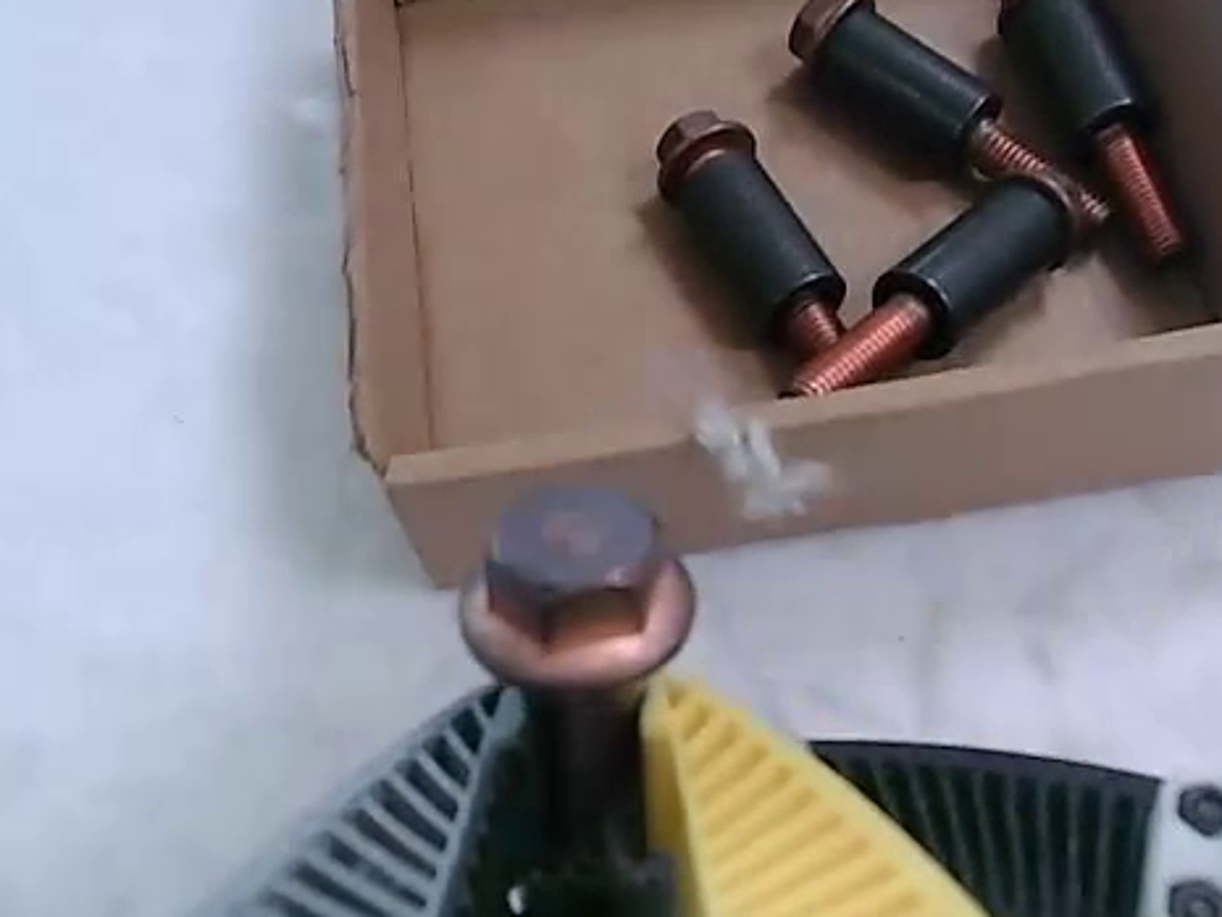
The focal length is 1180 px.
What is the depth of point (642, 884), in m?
0.12
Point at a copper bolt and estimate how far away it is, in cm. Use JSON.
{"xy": [1126, 158], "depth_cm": 25.6}
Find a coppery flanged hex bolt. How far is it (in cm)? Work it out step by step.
Position in the image: (582, 600)
Edge pixels: (513, 685), (693, 598)
Size in the image = √((693 − 513)² + (685 − 598)²) = 200 px
Actual size ≈ 1.9 cm
Depth = focal length × actual size / size in the image = 1180 × 1.9 / 200 = 11.2 cm
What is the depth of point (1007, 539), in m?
0.23
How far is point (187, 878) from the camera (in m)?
0.20
